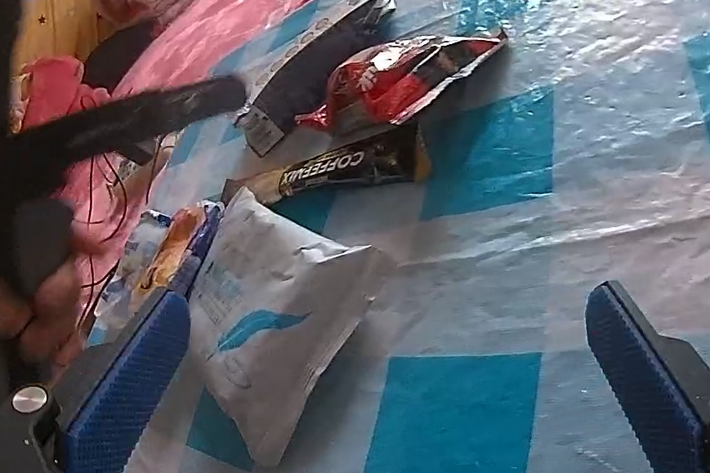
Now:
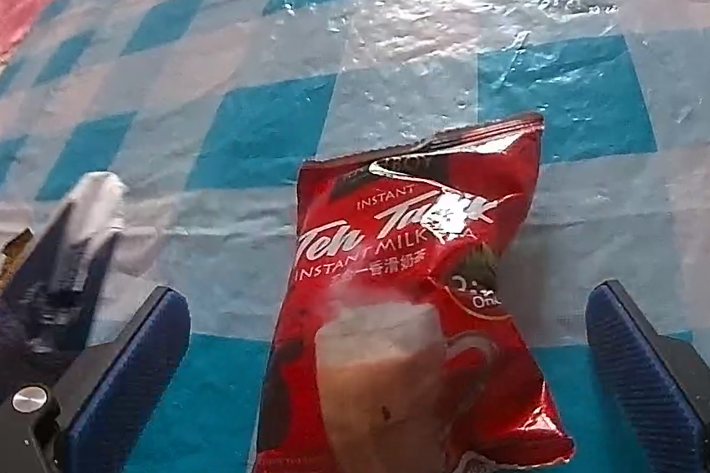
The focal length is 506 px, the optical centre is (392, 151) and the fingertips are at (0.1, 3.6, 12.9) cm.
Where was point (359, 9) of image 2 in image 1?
[554, 18]
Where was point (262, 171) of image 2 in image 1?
[502, 190]
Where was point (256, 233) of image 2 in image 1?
[507, 250]
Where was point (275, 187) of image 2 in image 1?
[520, 202]
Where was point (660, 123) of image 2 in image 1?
out of view
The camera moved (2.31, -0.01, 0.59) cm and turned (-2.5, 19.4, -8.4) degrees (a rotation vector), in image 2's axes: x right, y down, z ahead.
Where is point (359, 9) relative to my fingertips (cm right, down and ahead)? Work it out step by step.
Match in image 1: (554, 18)
Lens distortion: too large to triangulate
Depth by eye ≈ 23.2 cm
Right of the camera ≈ -1.6 cm
Down from the camera ≈ -6.7 cm
From the fingertips = (right, down, depth) - fingertips = (-1.6, -6.7, 23.2) - (0.1, 3.6, 12.9) = (-1.7, -10.3, 10.3) cm
Between the fingers? no
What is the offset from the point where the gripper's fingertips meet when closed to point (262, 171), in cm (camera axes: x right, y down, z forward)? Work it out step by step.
Match in image 1: (502, 190)
Lens distortion: too large to triangulate
Depth by eye ≈ 18.2 cm
Right of the camera = (x - centre x) × depth / focal length = (262 - 392) × 18.2 / 506 = -4.7 cm
Down from the camera = (y - centre y) × depth / focal length = (171 - 151) × 18.2 / 506 = 0.7 cm
From the fingertips = (right, down, depth) - fingertips = (-4.7, 0.7, 18.2) - (0.1, 3.6, 12.9) = (-4.8, -2.9, 5.3) cm
Between the fingers? no
